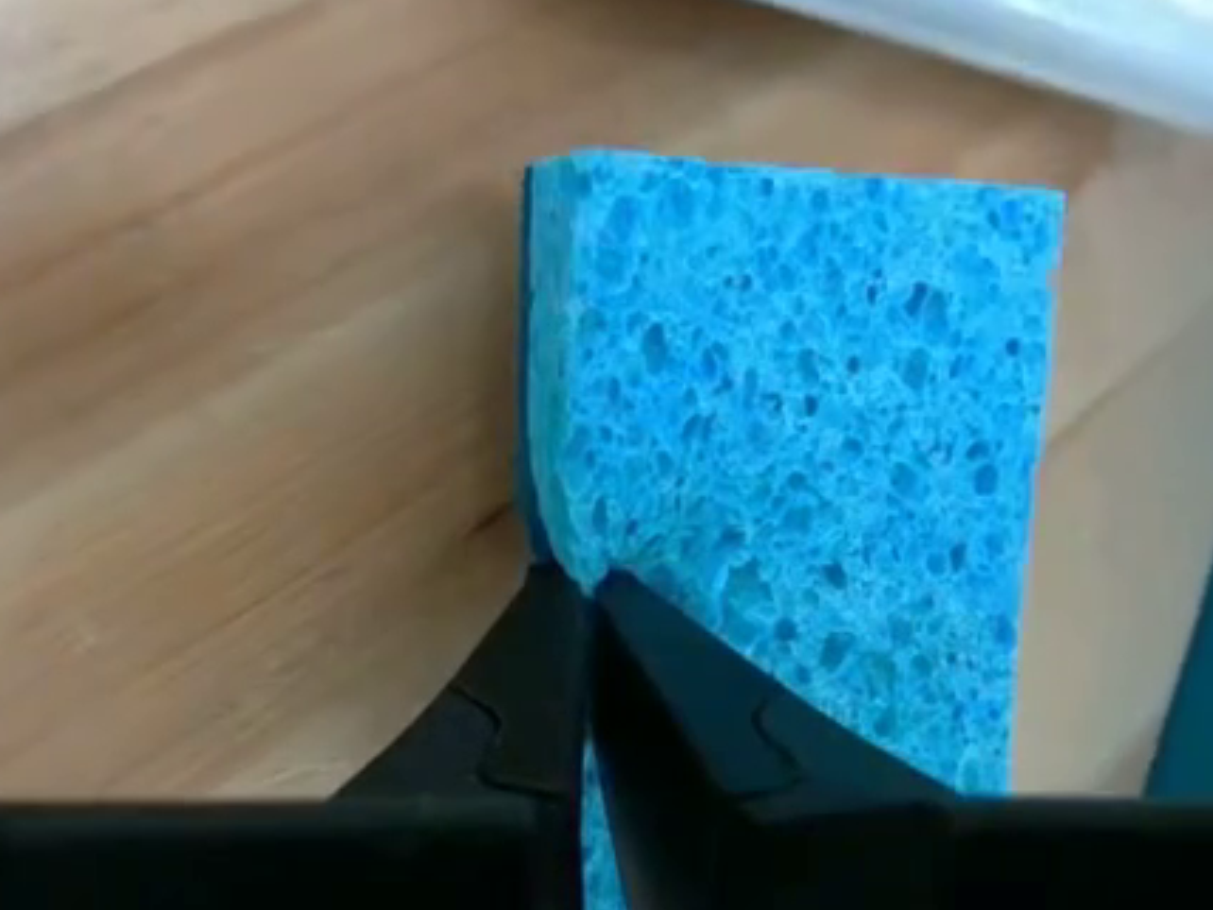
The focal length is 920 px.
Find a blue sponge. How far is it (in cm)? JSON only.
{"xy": [789, 316], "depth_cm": 10.0}
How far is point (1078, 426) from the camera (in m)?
0.181
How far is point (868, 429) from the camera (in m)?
0.104
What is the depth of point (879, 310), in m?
0.103
